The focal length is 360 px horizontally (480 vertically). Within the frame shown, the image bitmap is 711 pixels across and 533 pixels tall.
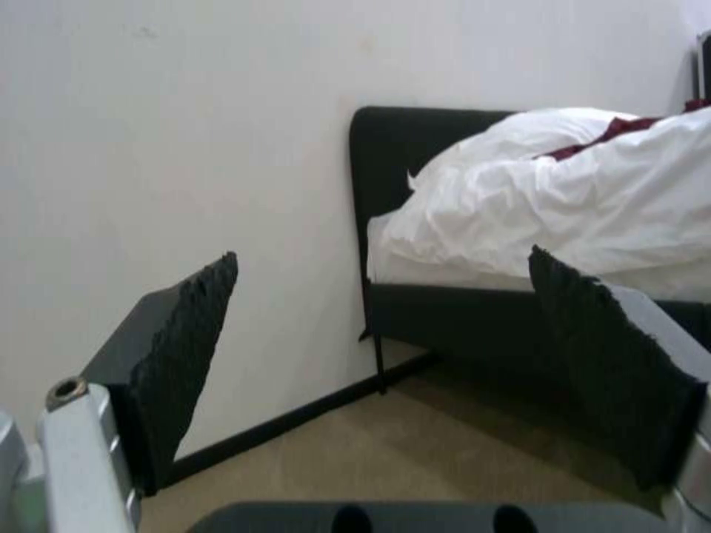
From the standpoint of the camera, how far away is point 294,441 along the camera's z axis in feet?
3.72

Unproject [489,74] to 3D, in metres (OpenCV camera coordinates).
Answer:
(0.623, -0.691, 1.693)

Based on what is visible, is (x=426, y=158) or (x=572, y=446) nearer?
(x=572, y=446)

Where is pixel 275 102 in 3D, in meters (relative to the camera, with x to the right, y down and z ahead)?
(-0.277, -0.419, 1.200)

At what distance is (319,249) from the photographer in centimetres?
129.1

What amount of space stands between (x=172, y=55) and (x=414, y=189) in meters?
0.85

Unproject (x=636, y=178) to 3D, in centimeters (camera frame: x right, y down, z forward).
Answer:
(46.3, -11.4, 59.5)

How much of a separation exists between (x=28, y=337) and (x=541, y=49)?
7.474ft

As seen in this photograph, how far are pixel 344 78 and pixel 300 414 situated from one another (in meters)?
0.92

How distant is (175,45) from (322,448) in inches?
39.31

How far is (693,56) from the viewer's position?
9.609ft

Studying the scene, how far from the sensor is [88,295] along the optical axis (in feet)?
3.06

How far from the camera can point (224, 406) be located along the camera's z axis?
1.10 m

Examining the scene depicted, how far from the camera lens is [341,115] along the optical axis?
1322 millimetres

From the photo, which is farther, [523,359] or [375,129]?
[375,129]

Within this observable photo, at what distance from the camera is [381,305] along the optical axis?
1.28 meters

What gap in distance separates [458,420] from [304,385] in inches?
20.32

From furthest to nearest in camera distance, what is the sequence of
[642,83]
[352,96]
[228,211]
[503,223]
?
[642,83], [352,96], [228,211], [503,223]

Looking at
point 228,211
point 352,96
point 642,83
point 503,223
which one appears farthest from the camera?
point 642,83

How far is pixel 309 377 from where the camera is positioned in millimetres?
1259

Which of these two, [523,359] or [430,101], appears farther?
[430,101]

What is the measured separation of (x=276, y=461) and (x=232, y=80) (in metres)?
0.89

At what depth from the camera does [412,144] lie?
1.41 meters
